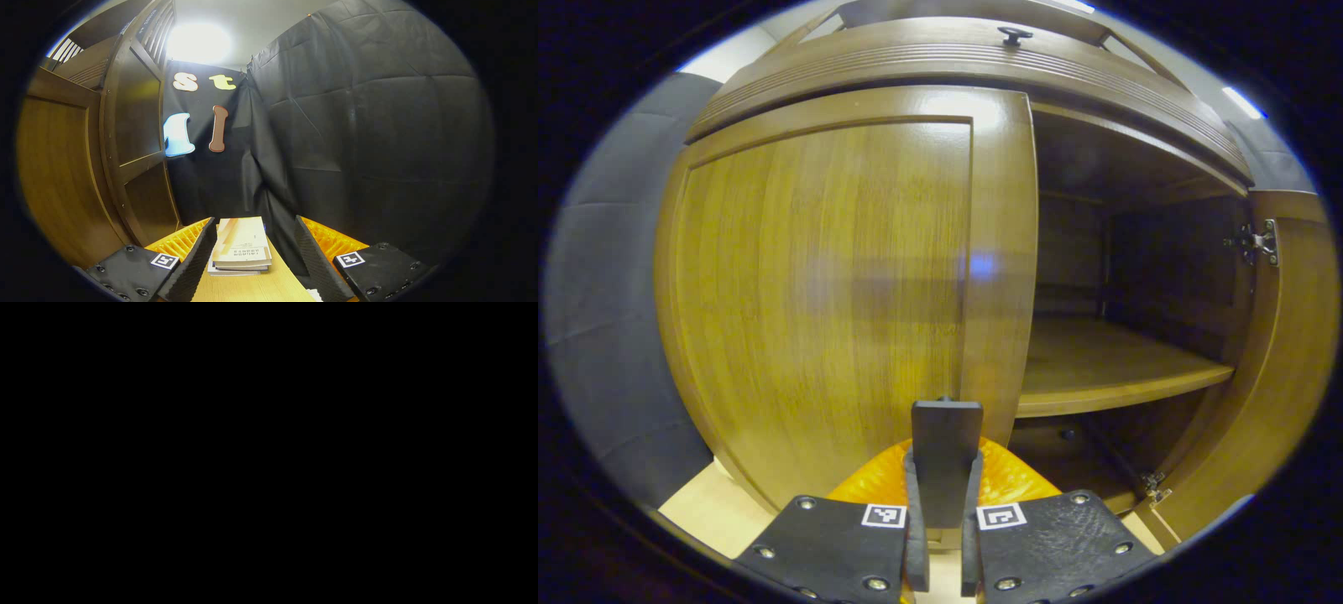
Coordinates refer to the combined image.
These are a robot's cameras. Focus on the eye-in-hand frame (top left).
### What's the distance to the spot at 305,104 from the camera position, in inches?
~27.9 inches

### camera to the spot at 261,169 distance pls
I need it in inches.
~40.5 inches

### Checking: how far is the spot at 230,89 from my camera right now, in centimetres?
~109.1 centimetres

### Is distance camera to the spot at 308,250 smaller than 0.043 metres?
Nope

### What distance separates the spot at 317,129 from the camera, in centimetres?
~66.6 centimetres

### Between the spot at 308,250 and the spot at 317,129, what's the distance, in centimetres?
~62.6 centimetres

